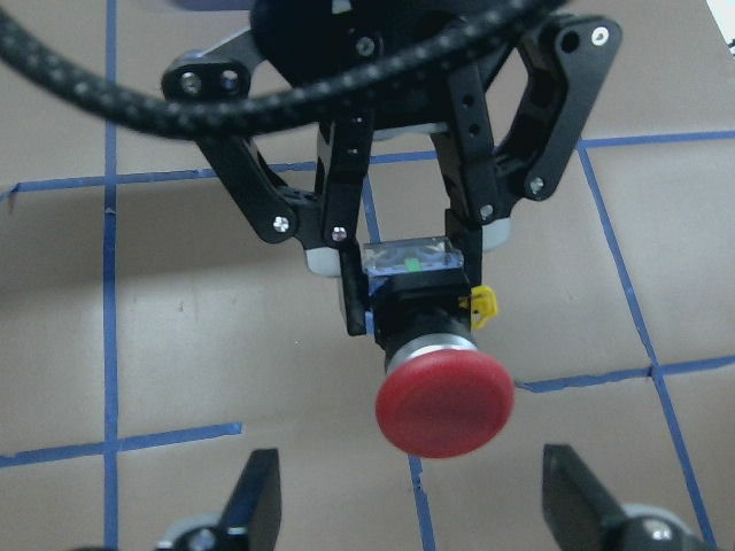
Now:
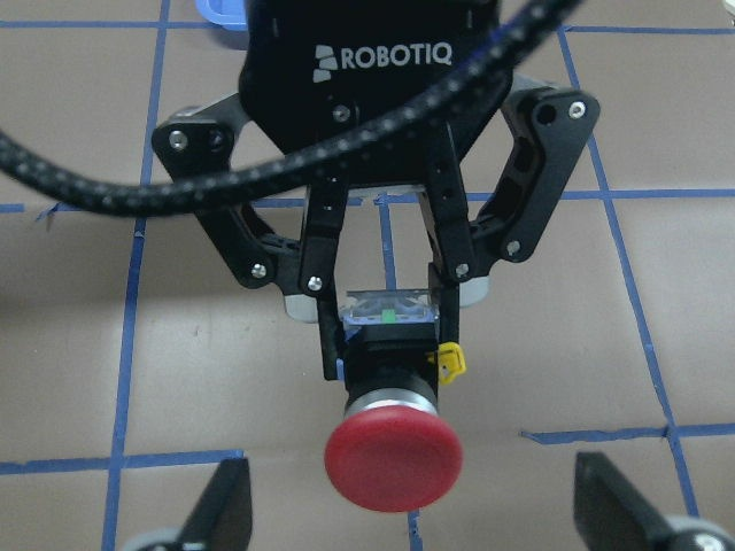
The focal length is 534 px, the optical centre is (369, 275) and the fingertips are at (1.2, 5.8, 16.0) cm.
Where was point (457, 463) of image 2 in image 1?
[509, 403]
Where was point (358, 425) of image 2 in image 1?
[411, 373]
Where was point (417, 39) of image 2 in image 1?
out of view
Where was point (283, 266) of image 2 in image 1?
[303, 219]
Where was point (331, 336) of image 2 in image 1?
[354, 290]
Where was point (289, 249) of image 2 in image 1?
[309, 201]
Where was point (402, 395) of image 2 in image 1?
[447, 339]
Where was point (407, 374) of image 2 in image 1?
[445, 319]
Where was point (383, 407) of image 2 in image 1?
[432, 352]
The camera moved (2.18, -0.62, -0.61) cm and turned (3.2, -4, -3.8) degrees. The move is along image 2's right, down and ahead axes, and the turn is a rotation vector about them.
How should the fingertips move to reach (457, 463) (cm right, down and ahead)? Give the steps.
Same point in image 1: (509, 403)
Lens distortion: small
Without the rotation = (509, 403) rotated by (-3.2, 4, 3.8) degrees = (542, 449)
Disparity in x = 542 - 457 = 85 px
Pixels from centre = 542 - 369 = 173 px
Depth = (focal length · move right - pixels from centre · move ahead) / disparity = (534 · 2.18 - 173 · (-0.61)) / 85 = (1164.12 - (-105.53)) / 85 = 1269.65 / 85 = 14.9 cm
Right of the camera = (x - centre x) · depth / focal length = (457 - 369) · 14.9 / 534 = 2.5 cm
Down from the camera = (y - centre y) · depth / focal length = (463 - 275) · 14.9 / 534 = 5.2 cm
From the fingertips = (right, down, depth) - fingertips = (2.5, 5.2, 14.9) - (1.2, 5.8, 16.0) = (1.3, -0.6, -1.1) cm
Would closing now pinch that exact spot? yes
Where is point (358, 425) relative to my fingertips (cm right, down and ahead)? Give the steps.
Same point in image 1: (411, 373)
Lens distortion: small
Without the rotation = (411, 373) rotated by (-3.2, 4, 3.8) degrees = (442, 409)
Disparity in x = 442 - 358 = 84 px
Pixels from centre = 442 - 369 = 73 px
Depth = (focal length · move right - pixels from centre · move ahead) / disparity = (534 · 2.18 - 73 · (-0.61)) / 84 = (1164.12 - (-44.53)) / 84 = 1208.65 / 84 = 14.4 cm
Right of the camera = (x - centre x) · depth / focal length = (358 - 369) · 14.4 / 534 = -0.3 cm
Down from the camera = (y - centre y) · depth / focal length = (425 - 275) · 14.4 / 534 = 4.0 cm
From the fingertips = (right, down, depth) - fingertips = (-0.3, 4.0, 14.4) - (1.2, 5.8, 16.0) = (-1.5, -1.8, -1.6) cm
Would closing now pinch that exact spot? no
